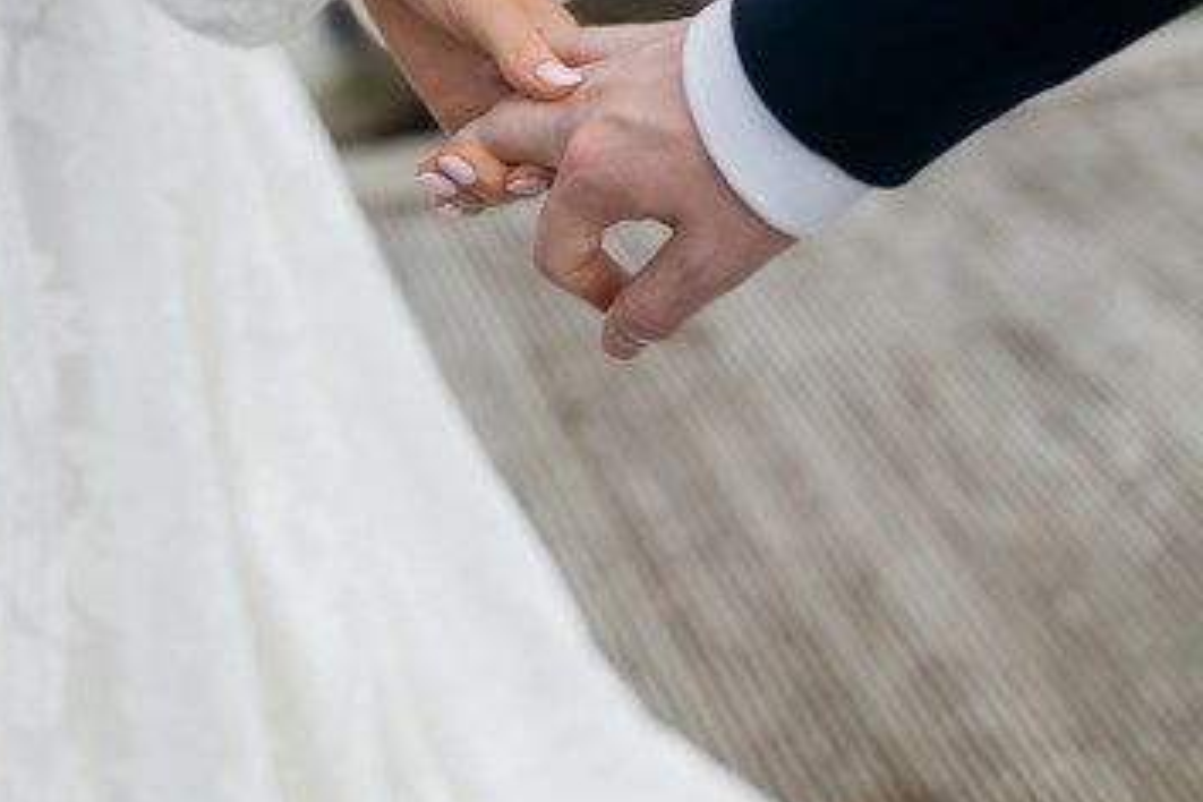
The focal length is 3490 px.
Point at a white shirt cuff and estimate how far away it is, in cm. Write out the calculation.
Position in the image: (756, 137)
Opposite edges: (691, 28), (820, 229)
Apparent size = sqrt((820 - 691)^2 + (229 - 28)^2) = 239 px
Physical size ≈ 9.0 cm
Depth = focal length * physical size / apparent size = 3490 * 9.0 / 239 = 131.4 cm
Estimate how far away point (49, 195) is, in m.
1.495
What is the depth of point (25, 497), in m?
1.500
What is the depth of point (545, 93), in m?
1.368
